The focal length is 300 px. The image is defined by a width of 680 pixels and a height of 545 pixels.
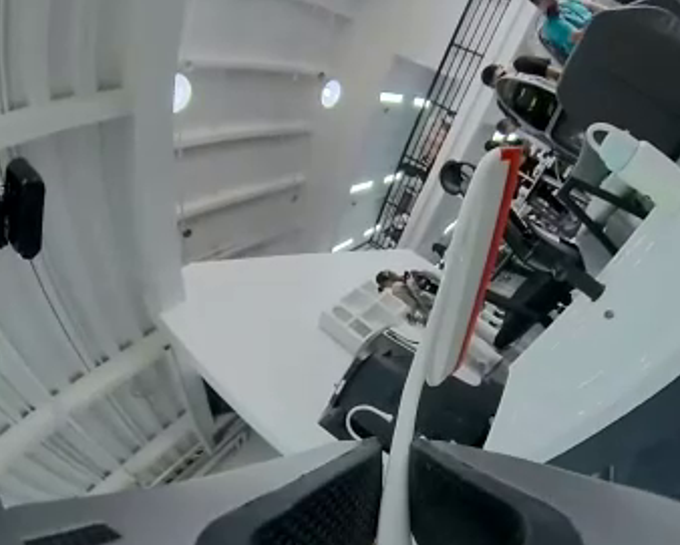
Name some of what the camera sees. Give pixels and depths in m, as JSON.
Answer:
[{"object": "blade", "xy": [475, 254], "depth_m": 0.114}, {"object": "handle", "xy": [403, 491], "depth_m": 0.091}]

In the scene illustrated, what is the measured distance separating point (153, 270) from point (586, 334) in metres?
2.26

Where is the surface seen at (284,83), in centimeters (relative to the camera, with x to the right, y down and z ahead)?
(-121.3, -379.6, 578.3)

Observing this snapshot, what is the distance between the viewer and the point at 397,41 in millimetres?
5483

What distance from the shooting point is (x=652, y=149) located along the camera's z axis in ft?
1.12

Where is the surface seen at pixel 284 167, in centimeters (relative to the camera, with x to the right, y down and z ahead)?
(-134.0, -246.4, 718.8)

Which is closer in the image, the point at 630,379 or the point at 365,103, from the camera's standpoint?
the point at 630,379

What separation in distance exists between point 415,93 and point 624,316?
6.92m

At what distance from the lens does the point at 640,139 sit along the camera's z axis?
1.955ft

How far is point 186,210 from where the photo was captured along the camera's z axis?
578.1 cm

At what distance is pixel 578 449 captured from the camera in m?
0.32

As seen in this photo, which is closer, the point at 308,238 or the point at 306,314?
the point at 306,314

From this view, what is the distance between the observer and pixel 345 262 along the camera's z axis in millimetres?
4540

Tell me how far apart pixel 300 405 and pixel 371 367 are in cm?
56.2

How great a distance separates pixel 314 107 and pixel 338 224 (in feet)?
9.58

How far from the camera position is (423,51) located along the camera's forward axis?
5.30 m

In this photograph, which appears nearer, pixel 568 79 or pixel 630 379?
pixel 630 379

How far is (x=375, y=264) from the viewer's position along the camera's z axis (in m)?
4.60
